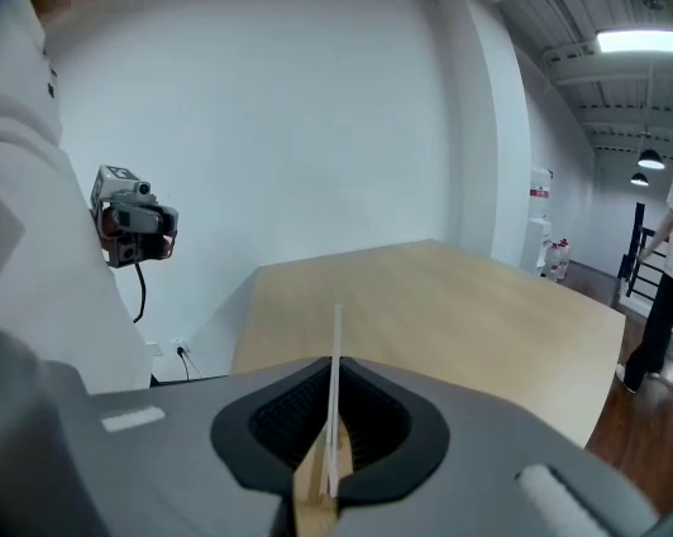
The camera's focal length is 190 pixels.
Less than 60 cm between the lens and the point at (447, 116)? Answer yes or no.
No.
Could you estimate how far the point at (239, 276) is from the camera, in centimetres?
Approx. 87.2 cm.
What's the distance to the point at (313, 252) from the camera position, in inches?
Approx. 36.8 in.
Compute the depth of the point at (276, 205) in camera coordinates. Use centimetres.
Approx. 81.9 cm.
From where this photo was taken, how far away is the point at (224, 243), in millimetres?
Approx. 804 mm.
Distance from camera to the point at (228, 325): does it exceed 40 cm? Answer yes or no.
Yes.
